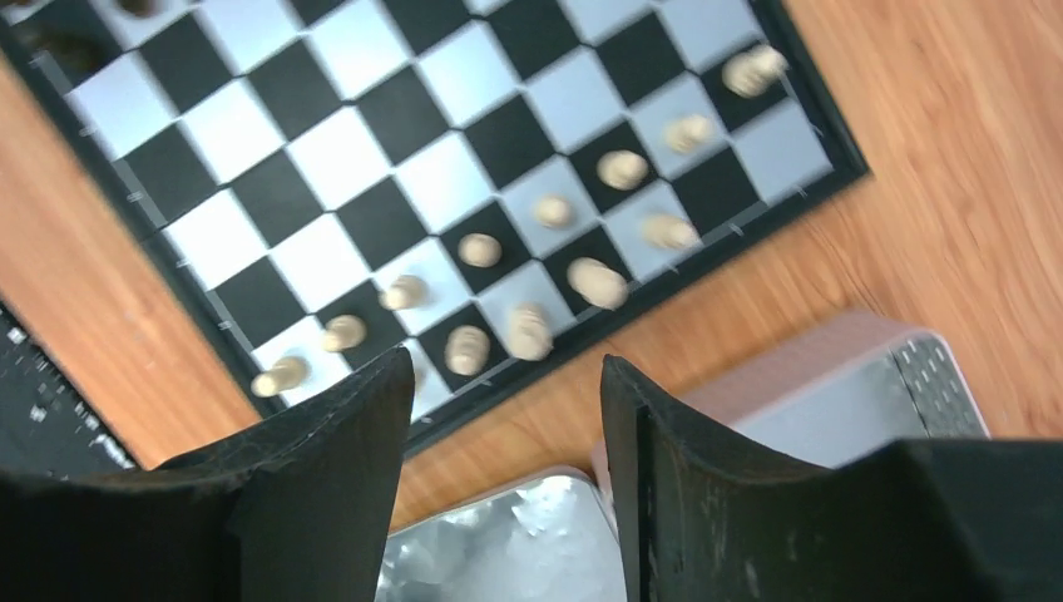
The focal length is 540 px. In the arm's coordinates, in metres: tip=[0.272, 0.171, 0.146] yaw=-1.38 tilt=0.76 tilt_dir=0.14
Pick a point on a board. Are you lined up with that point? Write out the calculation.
Board: pixel (307, 137)
Going straight down, the gripper lands at: (505, 309)
Error right in the picture ~ -0.090 m
Error up in the picture ~ 0.082 m
Picture right, in the arm's axes = (cos(yaw), sin(yaw)) = (cos(-1.38), sin(-1.38)) = (0.190, -0.982)
Picture up, in the arm's axes = (-sin(yaw), cos(yaw)) = (0.982, 0.190)
Move = error right * picture right + error up * picture up = -0.090 * (0.190, -0.982) + 0.082 * (0.982, 0.190) = (0.063, 0.104) m
Goal = tip + move = (0.272, 0.171) + (0.063, 0.104) = (0.335, 0.275) m
Length of the move = sqrt(0.063**2 + 0.104**2) = 0.122 m
Lined up (within 0.02 m)? 0.122 >= 0.02, so no
